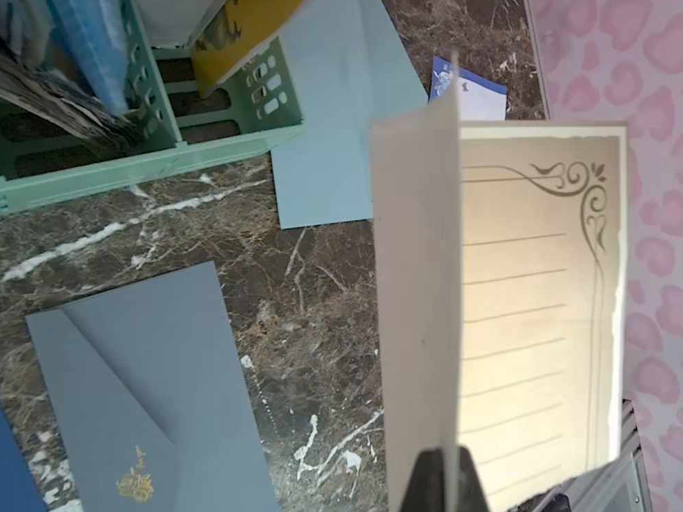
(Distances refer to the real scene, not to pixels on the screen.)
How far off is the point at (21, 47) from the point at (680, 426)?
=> Estimated: 0.85 m.
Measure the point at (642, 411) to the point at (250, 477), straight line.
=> Roughly 0.63 m in a straight line.
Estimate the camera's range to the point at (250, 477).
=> The depth is 0.40 m.
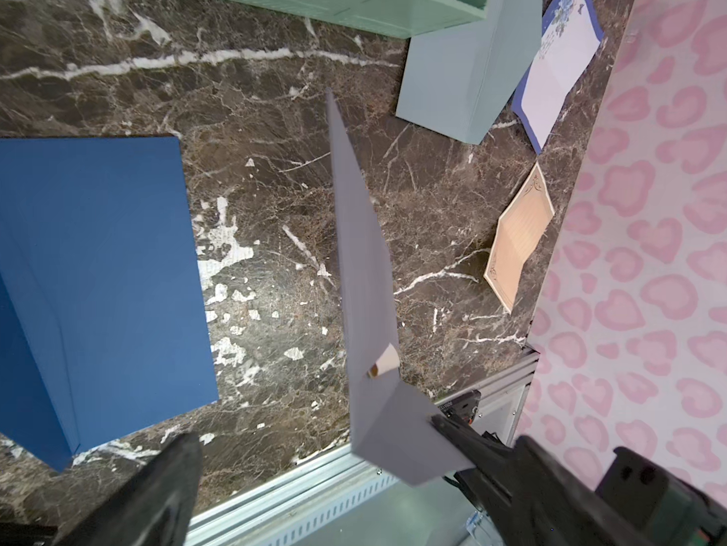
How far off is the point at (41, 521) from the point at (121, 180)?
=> Estimated: 0.27 m.
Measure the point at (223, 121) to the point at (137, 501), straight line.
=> Roughly 0.23 m in a straight line.
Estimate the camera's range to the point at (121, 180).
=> The depth is 0.21 m.
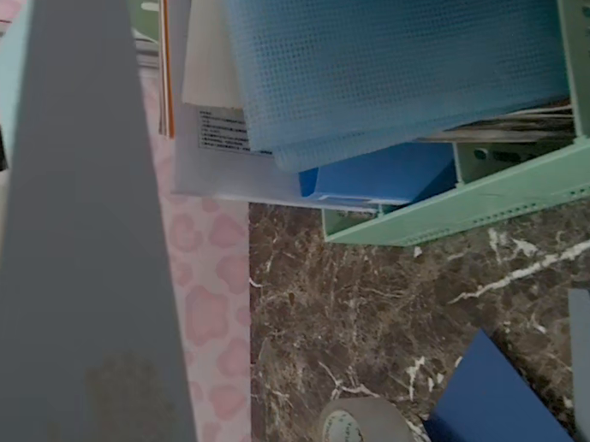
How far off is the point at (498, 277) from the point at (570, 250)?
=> Estimated: 0.06 m.
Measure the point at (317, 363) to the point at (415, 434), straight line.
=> Roughly 0.17 m in a straight line.
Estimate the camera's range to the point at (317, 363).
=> The depth is 0.72 m.
